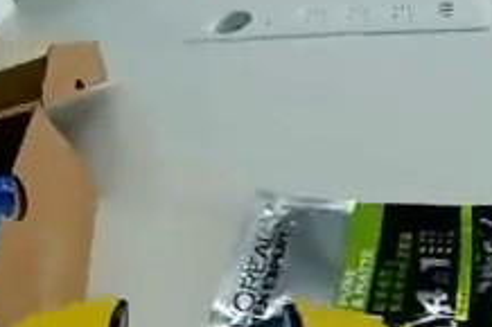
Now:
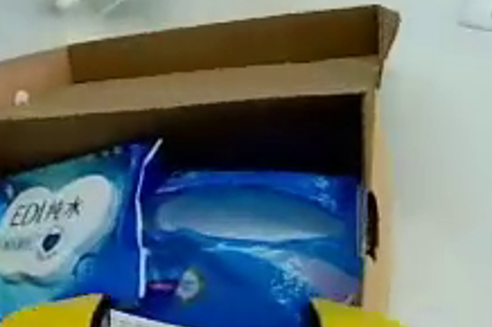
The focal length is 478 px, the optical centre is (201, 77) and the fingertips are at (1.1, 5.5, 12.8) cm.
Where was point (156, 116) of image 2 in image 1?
out of view
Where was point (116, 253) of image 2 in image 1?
out of view
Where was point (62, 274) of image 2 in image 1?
out of view
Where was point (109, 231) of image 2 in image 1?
out of view
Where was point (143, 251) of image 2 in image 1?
out of view
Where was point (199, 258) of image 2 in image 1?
out of view
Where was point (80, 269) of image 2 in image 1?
out of view
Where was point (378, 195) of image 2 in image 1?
[25, 179]
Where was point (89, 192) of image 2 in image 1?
out of view
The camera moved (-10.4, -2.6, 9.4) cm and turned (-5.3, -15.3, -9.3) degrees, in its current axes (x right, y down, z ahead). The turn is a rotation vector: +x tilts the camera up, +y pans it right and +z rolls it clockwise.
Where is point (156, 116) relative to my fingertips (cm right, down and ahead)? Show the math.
Match in image 1: out of view, so can't triangulate
Depth by eye ≈ 26.6 cm
Right of the camera = (x - centre x) × depth / focal length = (156 - 201) × 26.6 / 478 = -2.5 cm
Down from the camera = (y - centre y) × depth / focal length = (116 - 77) × 26.6 / 478 = 2.2 cm
From the fingertips = (right, down, depth) - fingertips = (-2.5, 2.2, 26.6) - (1.1, 5.5, 12.8) = (-3.6, -3.3, 13.8) cm
Between the fingers? no
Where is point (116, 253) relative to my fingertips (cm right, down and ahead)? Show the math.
Match in image 1: out of view, so can't triangulate
Depth by eye ≈ 22.7 cm
Right of the camera ≈ -4.3 cm
Down from the camera ≈ 8.9 cm
From the fingertips = (right, down, depth) - fingertips = (-4.3, 8.9, 22.7) - (1.1, 5.5, 12.8) = (-5.4, 3.4, 9.9) cm
Between the fingers? no
